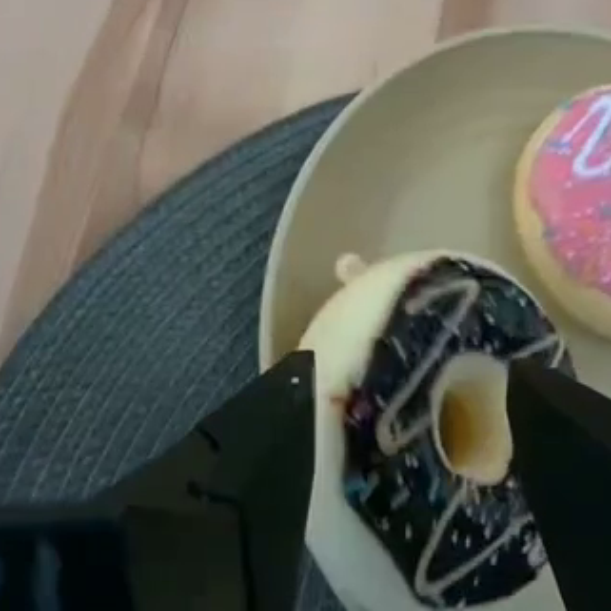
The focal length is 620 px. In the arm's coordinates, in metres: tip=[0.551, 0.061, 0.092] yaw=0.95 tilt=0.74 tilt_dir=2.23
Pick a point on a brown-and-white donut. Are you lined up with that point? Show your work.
Brown-and-white donut: at (446, 431)
Where the gripper would land if it went straight down: (398, 395)
Gap right in the picture ≈ 0.015 m
Gap up in the picture ≈ -0.005 m
Picture right, in the arm's axes = (cos(yaw), sin(yaw)) = (cos(0.95), sin(0.95)) = (0.582, 0.813)
Picture up, in the arm's axes = (-sin(yaw), cos(yaw)) = (-0.813, 0.582)
Move = gap right · picture right + gap up · picture up = 0.015 · (0.582, 0.813) + (-0.005) · (-0.813, 0.582) = (0.013, 0.009) m
Goal = tip + move = (0.551, 0.061) + (0.013, 0.009) = (0.564, 0.070) m
Length of the move = √(0.013² + 0.009²) = 0.016 m
Lined up (within 0.02 m)? 0.016 < 0.02, so yes
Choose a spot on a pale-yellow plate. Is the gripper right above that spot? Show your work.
Pale-yellow plate: at (379, 174)
Where the gripper would land if it went straight down: (398, 395)
Gap right in the picture ≈ 0.005 m, ignoring height (the point only appears left of the landing spot because of the viewpoint)
Gap up in the picture ≈ 0.066 m
Picture right, in the arm's axes = (cos(yaw), sin(yaw)) = (cos(0.95), sin(0.95)) = (0.582, 0.813)
Picture up, in the arm's axes = (-sin(yaw), cos(yaw)) = (-0.813, 0.582)
Move = gap right · picture right + gap up · picture up = 0.005 · (0.582, 0.813) + 0.066 · (-0.813, 0.582) = (-0.051, 0.042) m
Goal = tip + move = (0.551, 0.061) + (-0.051, 0.042) = (0.500, 0.103) m
Length of the move = √((-0.051)² + 0.042²) = 0.066 m
Lined up (within 0.02 m)? 0.066 ≥ 0.02, so no
